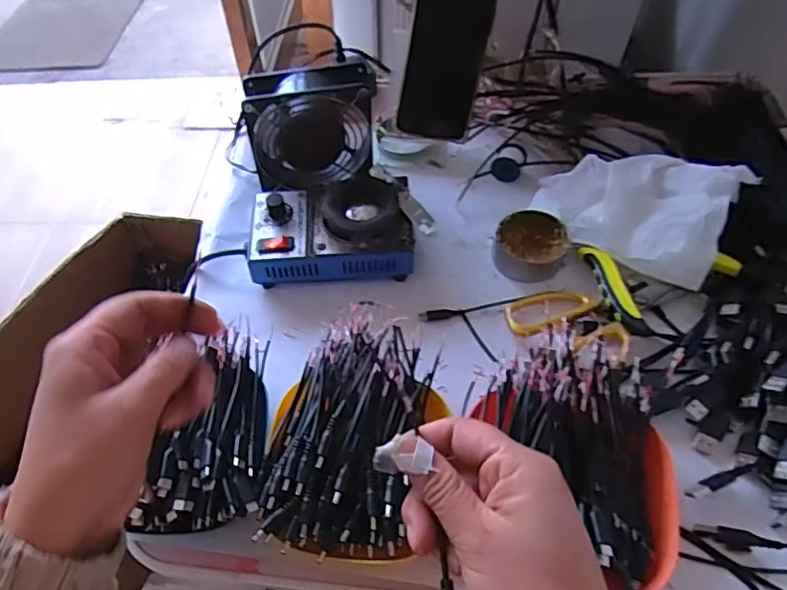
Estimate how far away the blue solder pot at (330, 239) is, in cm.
53.8
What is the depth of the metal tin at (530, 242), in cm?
52.4
